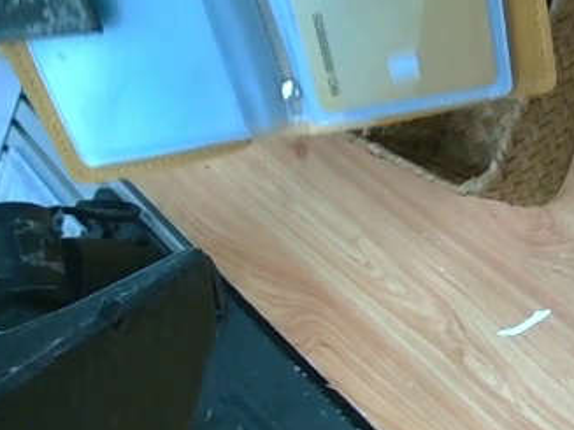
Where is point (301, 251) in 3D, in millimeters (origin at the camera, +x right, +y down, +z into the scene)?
(11, 24, 518)

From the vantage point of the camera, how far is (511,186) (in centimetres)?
34.4

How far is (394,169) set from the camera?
1.509ft

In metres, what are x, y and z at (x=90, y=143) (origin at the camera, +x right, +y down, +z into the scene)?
(-0.057, -0.022, 0.244)

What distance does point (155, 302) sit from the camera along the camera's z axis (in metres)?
0.13

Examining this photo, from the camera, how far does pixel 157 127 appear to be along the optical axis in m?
0.24

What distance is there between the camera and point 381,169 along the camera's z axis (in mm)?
468

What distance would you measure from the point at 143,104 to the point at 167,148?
0.01 metres

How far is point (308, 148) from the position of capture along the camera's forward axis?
0.52m

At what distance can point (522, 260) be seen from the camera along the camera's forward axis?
0.39m

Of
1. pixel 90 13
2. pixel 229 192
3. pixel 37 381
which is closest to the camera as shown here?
pixel 37 381

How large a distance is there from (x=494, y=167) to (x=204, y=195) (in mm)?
316

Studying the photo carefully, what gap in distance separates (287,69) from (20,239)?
376 millimetres

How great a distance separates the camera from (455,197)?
422mm

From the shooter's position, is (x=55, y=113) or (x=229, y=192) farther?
(x=229, y=192)

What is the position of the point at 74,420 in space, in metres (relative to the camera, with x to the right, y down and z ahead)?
(-0.026, 0.026, 0.105)

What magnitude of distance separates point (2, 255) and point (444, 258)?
0.30m

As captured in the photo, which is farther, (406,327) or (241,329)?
(241,329)

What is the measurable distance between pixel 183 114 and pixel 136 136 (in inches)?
0.65

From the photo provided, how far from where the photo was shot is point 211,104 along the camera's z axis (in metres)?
0.23

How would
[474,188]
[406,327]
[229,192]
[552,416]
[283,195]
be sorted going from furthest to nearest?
[229,192] → [283,195] → [406,327] → [552,416] → [474,188]

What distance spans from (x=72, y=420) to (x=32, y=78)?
156 mm

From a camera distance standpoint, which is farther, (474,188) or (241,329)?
(241,329)
